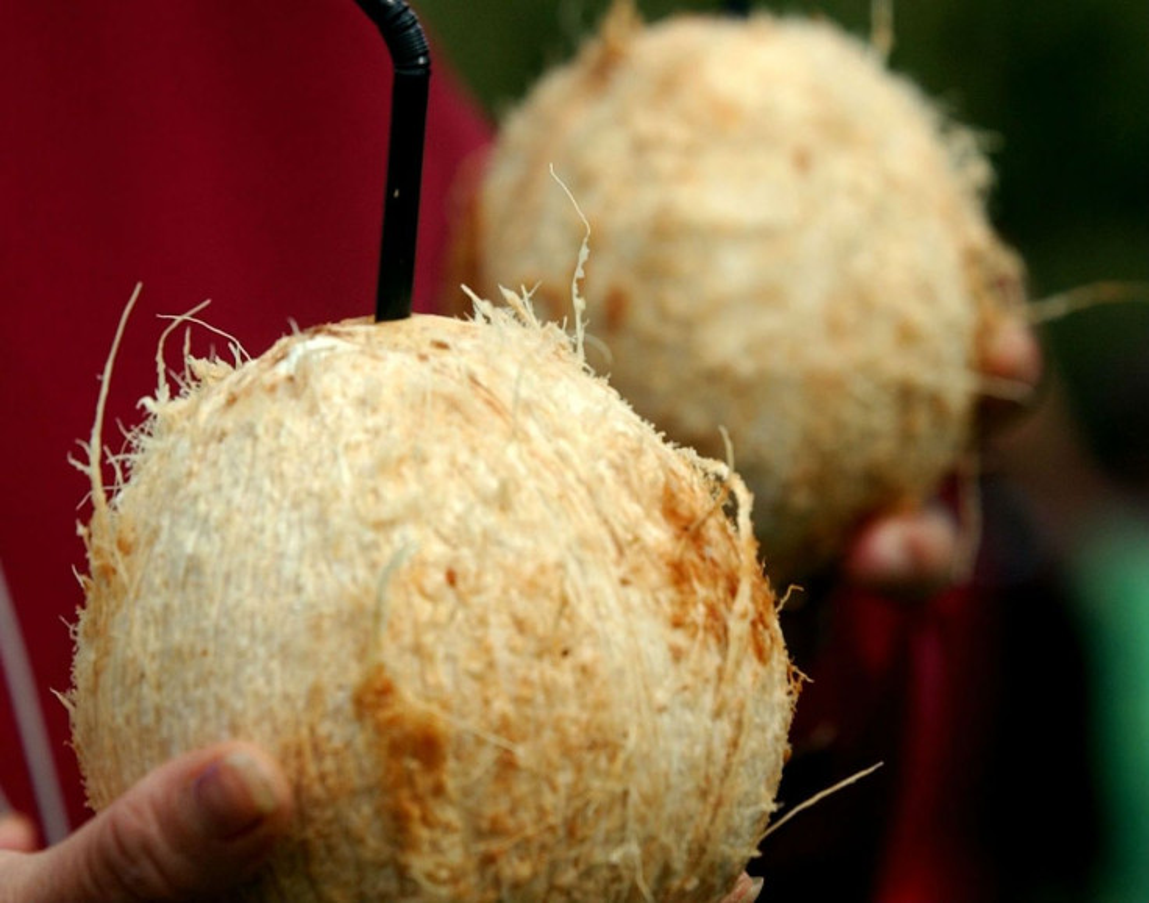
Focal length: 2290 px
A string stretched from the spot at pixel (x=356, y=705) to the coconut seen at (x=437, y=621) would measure 1.8 cm.
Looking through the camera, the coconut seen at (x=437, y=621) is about 34.9 cm away.
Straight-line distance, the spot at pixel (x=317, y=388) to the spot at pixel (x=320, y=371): 0.4 cm.
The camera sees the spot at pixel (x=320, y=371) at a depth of 37.0 cm.
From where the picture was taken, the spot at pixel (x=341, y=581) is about 35.0 cm away.
